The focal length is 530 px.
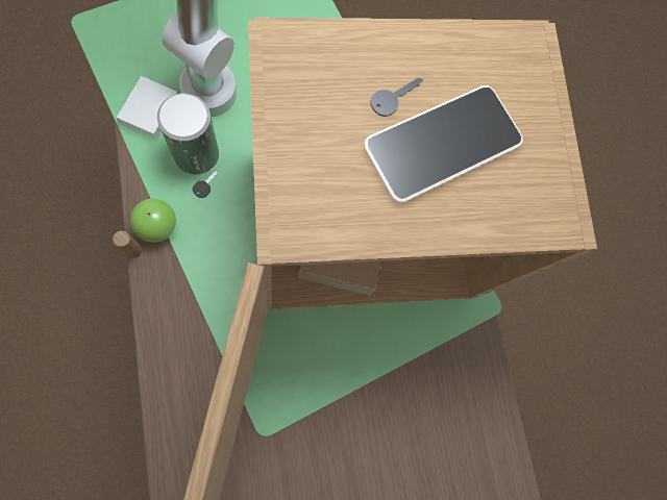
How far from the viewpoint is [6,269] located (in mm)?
1589

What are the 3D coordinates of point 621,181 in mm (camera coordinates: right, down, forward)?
(1017, -241, 1887)

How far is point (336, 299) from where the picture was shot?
0.751 meters

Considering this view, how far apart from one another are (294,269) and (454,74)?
0.355 meters

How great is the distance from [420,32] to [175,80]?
0.441m

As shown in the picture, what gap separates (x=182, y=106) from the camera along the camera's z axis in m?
0.676

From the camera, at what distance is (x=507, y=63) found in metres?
0.524

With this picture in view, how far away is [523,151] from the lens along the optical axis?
0.503m

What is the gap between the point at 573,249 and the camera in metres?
0.485

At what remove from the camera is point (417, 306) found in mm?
773

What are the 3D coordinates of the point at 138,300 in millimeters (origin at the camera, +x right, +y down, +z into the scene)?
(-268, 69, 734)

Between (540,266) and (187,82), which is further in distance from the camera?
(187,82)

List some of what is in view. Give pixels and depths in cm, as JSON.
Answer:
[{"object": "cylinder", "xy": [127, 244], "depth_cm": 68.4}, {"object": "key", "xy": [203, 186], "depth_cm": 77.7}, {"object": "can", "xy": [189, 132], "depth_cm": 66.8}, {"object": "box", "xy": [144, 107], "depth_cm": 77.6}]

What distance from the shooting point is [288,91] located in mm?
491

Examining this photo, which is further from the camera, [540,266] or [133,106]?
[133,106]

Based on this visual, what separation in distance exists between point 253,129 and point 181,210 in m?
0.330

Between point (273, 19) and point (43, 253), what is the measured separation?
139.3 centimetres

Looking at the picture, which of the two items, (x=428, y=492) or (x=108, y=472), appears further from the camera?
(x=108, y=472)
